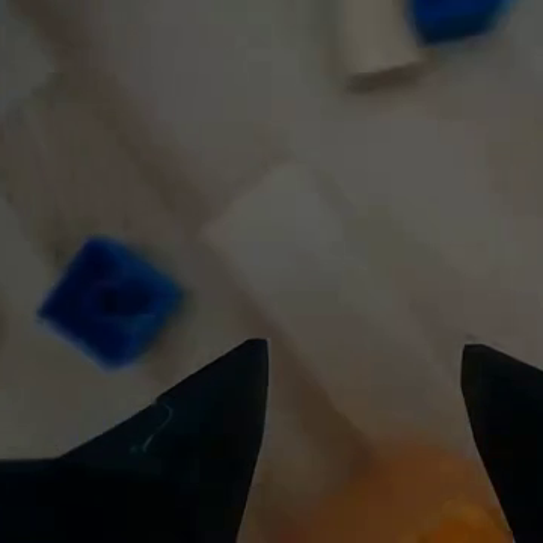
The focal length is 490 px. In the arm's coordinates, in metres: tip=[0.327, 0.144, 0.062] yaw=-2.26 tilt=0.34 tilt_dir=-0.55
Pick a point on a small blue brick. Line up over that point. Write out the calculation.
Small blue brick: at (445, 29)
Going straight down, the gripper lands at: (362, 318)
Offset right in the image ≈ 0.028 m
Offset up in the image ≈ 0.102 m
Image right, in the arm's axes = (cos(yaw), sin(yaw)) = (cos(-2.26), sin(-2.26)) = (-0.636, -0.772)
Image up, in the arm's axes = (-sin(yaw), cos(yaw)) = (0.772, -0.636)
Move = offset right · image right + offset up · image up = 0.028 · (-0.636, -0.772) + 0.102 · (0.772, -0.636) = (0.061, -0.086) m
New position = tip + move = (0.327, 0.144) + (0.061, -0.086) = (0.388, 0.058) m
Distance to move = √(0.061² + (-0.086)²) = 0.105 m
Lined up to begin with (within 0.02 m)? 0.105 ≥ 0.02, so no
